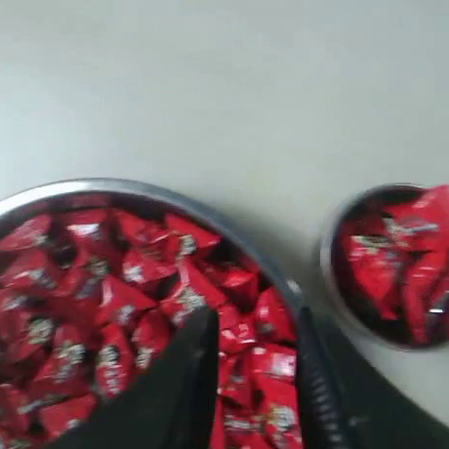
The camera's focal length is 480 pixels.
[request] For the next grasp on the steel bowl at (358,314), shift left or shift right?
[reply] right
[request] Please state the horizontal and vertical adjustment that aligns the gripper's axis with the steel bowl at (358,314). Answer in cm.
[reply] right by 4.0, down by 3.4
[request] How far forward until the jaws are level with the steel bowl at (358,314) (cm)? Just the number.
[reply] 6.6
